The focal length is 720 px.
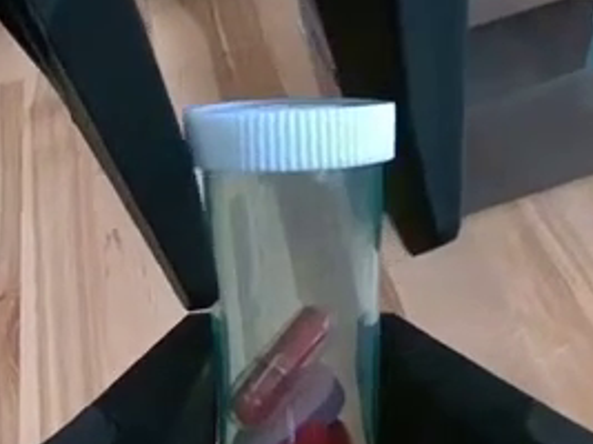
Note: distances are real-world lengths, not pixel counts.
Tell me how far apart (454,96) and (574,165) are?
262 mm

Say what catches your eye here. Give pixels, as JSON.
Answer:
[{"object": "clear medicine bottle", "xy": [283, 374]}]

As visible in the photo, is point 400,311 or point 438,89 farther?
point 400,311

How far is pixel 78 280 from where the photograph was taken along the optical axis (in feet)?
1.125

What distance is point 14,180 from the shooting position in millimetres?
387

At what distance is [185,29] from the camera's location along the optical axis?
0.452 m

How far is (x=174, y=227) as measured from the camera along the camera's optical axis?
9.5cm

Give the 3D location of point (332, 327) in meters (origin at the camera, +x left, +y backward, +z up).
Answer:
(-0.004, -0.092, -0.013)

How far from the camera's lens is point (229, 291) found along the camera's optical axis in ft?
0.310

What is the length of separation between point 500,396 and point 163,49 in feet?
1.316

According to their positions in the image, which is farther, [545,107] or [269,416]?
[545,107]

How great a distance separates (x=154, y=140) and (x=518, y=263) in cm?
26.5

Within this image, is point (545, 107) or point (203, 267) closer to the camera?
point (203, 267)

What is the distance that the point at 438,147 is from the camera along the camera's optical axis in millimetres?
98

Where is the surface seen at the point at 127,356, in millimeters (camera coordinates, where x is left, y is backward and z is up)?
(76, -317, -60)

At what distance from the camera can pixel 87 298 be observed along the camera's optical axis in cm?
33.6

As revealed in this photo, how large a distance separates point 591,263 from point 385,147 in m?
0.261

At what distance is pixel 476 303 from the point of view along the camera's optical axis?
1.043 ft
